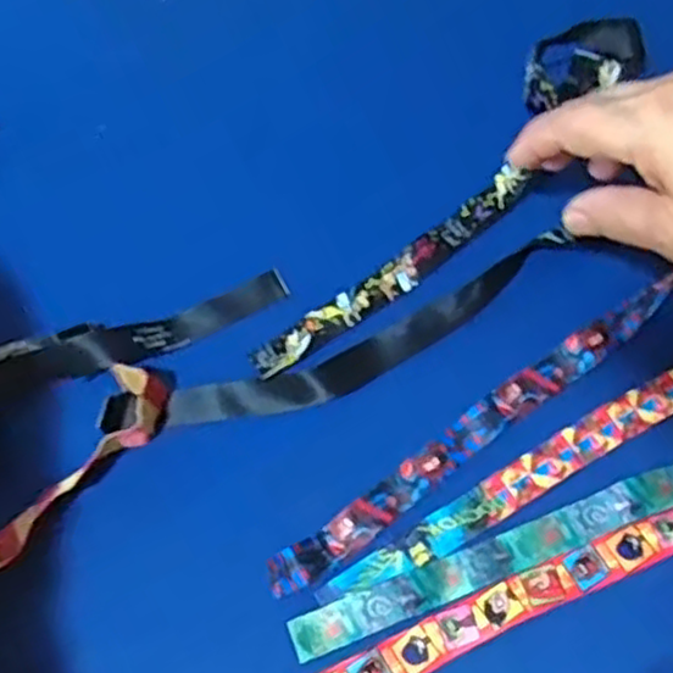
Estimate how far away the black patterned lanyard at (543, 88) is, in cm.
46.5
